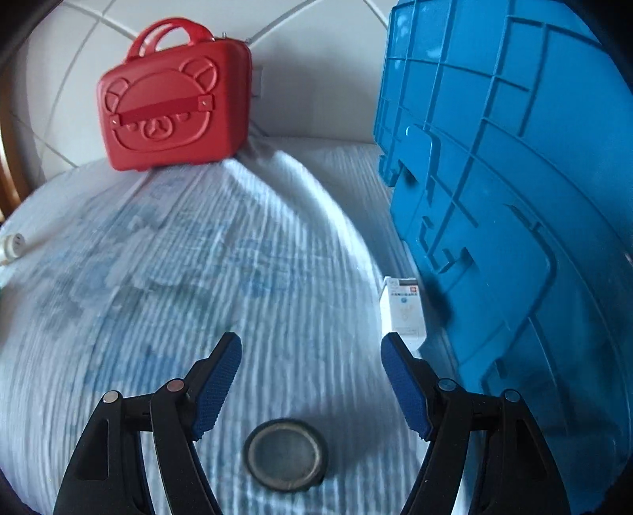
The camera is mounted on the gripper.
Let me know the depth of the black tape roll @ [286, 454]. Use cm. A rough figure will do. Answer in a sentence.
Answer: The camera is 13 centimeters from the black tape roll @ [286, 454].
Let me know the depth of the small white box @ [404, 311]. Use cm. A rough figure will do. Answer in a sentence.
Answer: The camera is 19 centimeters from the small white box @ [404, 311].
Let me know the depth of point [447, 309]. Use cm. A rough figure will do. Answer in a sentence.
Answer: The camera is 20 centimeters from point [447, 309].
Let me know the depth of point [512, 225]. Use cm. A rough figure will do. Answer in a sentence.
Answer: The camera is 9 centimeters from point [512, 225].
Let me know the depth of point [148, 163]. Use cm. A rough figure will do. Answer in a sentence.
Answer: The camera is 35 centimeters from point [148, 163].
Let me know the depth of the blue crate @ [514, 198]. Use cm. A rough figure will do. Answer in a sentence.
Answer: The camera is 8 centimeters from the blue crate @ [514, 198].
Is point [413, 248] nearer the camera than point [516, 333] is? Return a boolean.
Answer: false
